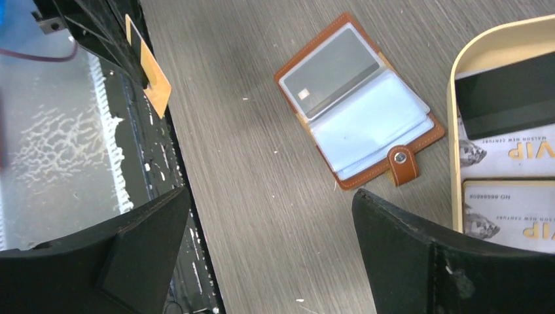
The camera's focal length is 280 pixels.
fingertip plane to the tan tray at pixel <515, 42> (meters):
0.124
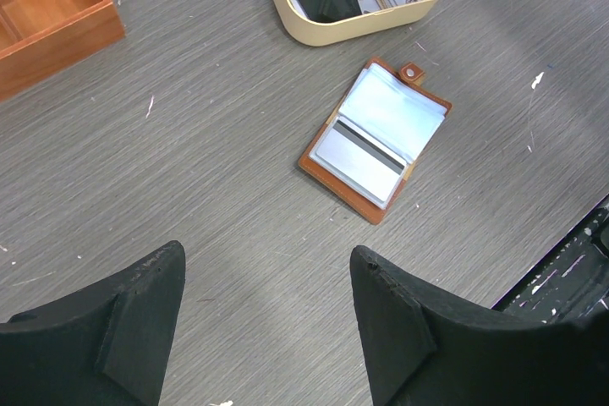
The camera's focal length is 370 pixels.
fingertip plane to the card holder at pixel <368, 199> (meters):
0.155
